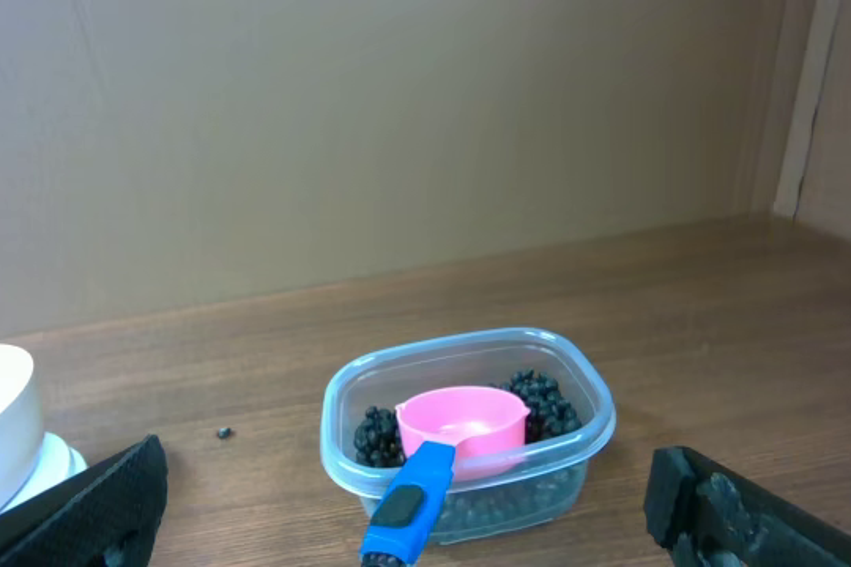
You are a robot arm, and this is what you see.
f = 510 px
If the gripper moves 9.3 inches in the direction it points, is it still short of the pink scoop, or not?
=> no
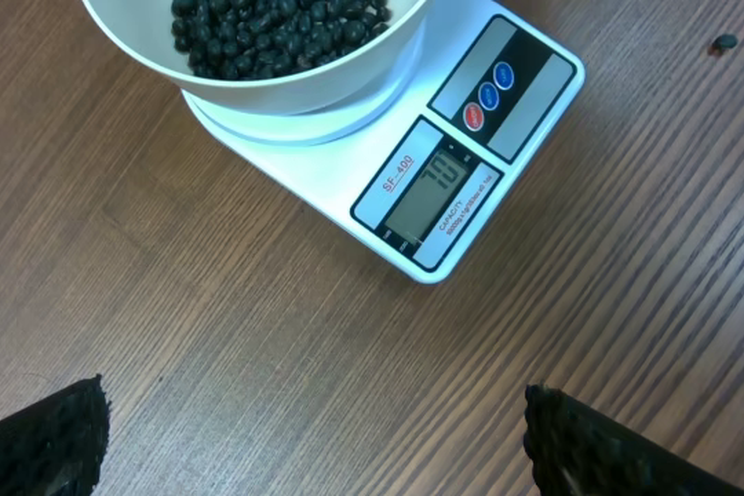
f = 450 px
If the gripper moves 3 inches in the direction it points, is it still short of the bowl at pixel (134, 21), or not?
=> yes
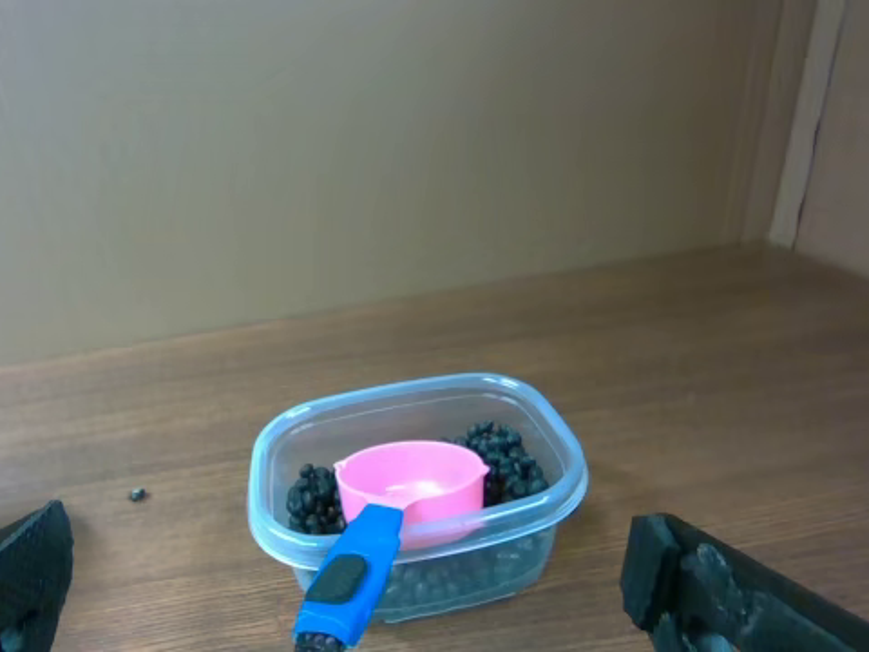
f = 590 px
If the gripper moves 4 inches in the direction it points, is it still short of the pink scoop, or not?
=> yes
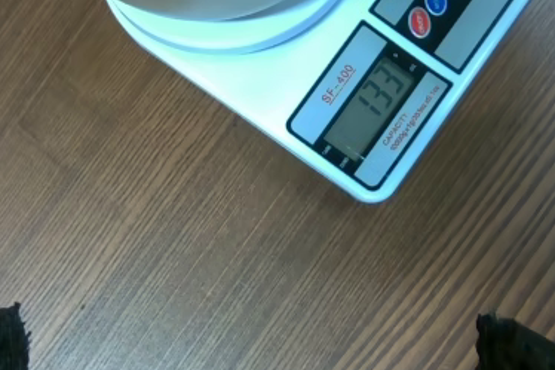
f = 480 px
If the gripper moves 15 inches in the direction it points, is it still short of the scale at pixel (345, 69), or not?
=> no
